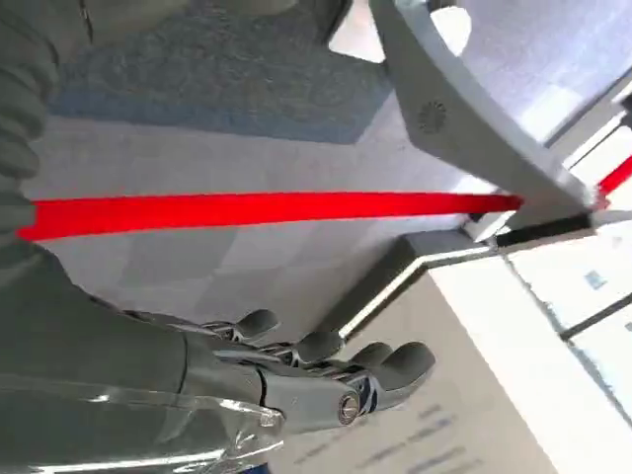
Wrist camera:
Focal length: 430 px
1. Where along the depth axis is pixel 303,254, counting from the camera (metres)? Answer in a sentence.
Looking through the camera, pixel 303,254 is about 2.62 metres away.
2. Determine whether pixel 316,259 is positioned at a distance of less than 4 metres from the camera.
Yes
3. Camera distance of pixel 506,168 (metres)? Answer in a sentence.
Measured from the camera, pixel 506,168 is 1.06 metres away.
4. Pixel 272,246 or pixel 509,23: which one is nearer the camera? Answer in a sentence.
Comparing how far pixel 272,246 and pixel 509,23 are from the camera, the nearer is pixel 509,23.
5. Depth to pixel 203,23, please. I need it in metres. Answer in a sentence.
The depth of pixel 203,23 is 1.18 metres.
